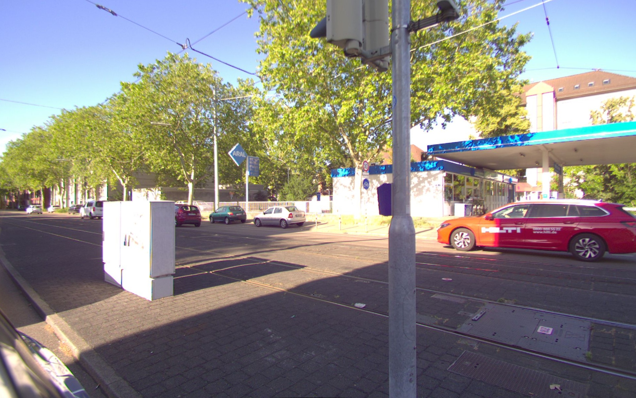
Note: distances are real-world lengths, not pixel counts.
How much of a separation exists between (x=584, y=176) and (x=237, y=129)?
45.3m

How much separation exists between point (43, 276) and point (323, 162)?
53606 millimetres

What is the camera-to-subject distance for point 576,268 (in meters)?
6.64

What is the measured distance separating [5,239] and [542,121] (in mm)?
60449

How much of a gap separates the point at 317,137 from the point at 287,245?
1232 centimetres

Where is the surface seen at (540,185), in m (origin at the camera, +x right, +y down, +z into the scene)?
(33.92, -1.73, 49.22)

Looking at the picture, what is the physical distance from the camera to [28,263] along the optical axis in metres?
7.94

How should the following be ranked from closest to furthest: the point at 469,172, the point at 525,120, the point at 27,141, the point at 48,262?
1. the point at 48,262
2. the point at 469,172
3. the point at 525,120
4. the point at 27,141

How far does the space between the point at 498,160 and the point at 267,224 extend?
62.0 feet

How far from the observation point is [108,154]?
41.3 m

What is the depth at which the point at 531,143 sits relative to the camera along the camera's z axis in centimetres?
1916

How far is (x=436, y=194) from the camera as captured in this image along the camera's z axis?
23.0m

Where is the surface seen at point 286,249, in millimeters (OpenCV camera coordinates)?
(-825, 1519, 10046)

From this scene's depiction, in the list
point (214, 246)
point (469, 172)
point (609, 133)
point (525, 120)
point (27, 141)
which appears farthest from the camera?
point (27, 141)

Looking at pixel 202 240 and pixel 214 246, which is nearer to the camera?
pixel 214 246

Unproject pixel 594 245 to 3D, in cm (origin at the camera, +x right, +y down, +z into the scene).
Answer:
(651, 106, 765)

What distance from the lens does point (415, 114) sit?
6.32 feet

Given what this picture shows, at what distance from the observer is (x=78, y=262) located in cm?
796

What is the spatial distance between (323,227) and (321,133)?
6748 mm

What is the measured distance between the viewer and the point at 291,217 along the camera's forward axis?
21.1 m

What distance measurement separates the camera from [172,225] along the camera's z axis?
16.0 ft

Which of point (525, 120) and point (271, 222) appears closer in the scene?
point (271, 222)

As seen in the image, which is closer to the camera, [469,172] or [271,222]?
[271,222]
